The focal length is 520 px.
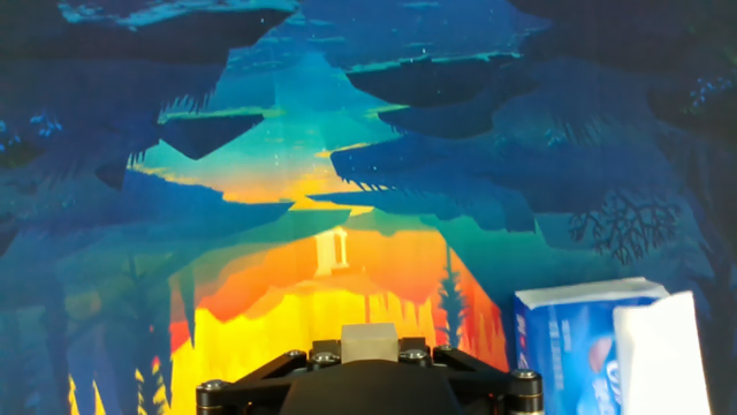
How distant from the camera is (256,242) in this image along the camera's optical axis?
34.0 cm

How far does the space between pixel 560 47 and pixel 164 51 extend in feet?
0.838

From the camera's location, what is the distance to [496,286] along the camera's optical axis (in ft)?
1.160

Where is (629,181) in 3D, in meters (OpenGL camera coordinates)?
(0.174, 0.023, -0.354)

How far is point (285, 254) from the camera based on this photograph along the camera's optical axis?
342 millimetres

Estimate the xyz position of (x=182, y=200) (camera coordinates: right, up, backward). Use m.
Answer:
(-0.122, 0.010, -0.335)

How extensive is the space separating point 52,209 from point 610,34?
37.9cm

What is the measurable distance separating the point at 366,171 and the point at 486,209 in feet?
0.277

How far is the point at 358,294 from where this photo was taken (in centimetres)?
34.8

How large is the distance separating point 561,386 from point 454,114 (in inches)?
7.15

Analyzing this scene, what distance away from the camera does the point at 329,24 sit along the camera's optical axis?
1.095 feet

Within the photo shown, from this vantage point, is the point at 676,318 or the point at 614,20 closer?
the point at 676,318

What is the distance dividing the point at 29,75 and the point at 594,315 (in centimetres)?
37.7

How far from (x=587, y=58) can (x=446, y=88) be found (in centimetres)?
9.7

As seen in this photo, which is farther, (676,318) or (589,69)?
(589,69)

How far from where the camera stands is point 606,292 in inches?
12.78

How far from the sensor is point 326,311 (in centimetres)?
34.7

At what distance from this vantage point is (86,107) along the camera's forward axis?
1.074 feet

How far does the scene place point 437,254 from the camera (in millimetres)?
349

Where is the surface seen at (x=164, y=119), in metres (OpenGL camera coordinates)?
(-0.132, 0.060, -0.331)
